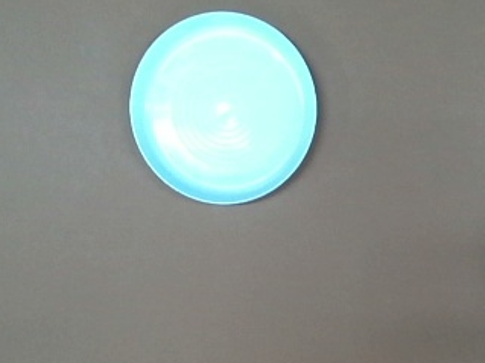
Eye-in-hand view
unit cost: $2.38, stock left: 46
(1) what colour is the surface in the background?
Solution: dark brownish grey
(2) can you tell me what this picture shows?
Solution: a bright light blue round plate sits on a plain brownish grey surface, with nothing else around it.
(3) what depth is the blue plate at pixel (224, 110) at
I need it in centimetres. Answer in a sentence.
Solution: Relative to the camera, the blue plate at pixel (224, 110) sits at a depth of 59 centimeters.
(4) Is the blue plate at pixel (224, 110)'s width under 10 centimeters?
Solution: nope
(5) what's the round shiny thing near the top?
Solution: it looks like a plastic plate or shallow dish.
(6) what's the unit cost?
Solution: $2.38
